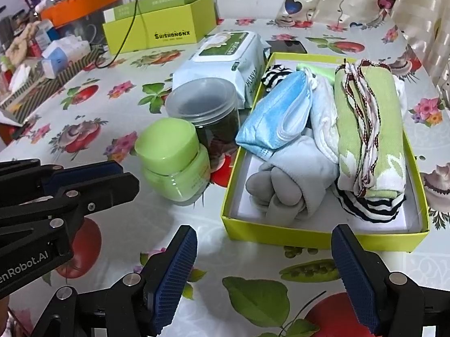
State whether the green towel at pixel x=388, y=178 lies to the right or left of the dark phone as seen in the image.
right

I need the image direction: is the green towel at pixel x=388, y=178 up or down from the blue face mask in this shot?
down

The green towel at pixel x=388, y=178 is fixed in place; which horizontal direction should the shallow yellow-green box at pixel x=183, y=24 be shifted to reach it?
right

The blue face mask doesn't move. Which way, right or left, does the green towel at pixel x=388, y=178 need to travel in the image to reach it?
left

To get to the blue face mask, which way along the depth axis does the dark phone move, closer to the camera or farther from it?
closer

